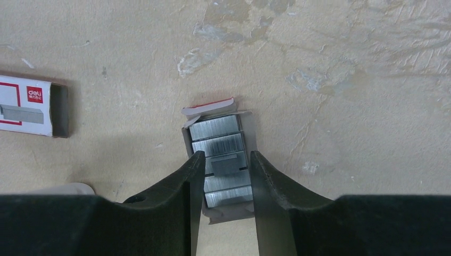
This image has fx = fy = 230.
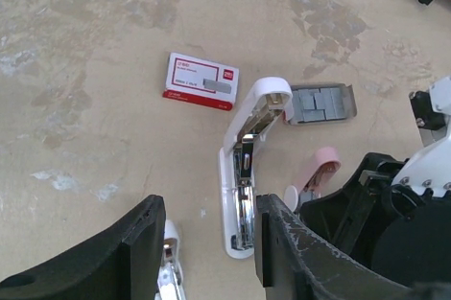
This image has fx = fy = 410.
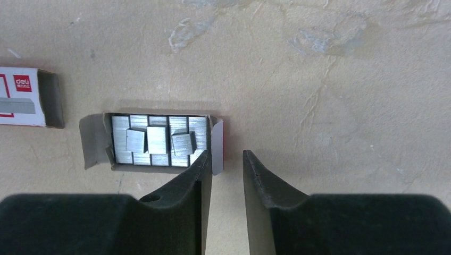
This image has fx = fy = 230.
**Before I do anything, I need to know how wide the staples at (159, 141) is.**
13 mm

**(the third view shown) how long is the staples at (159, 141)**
19 mm

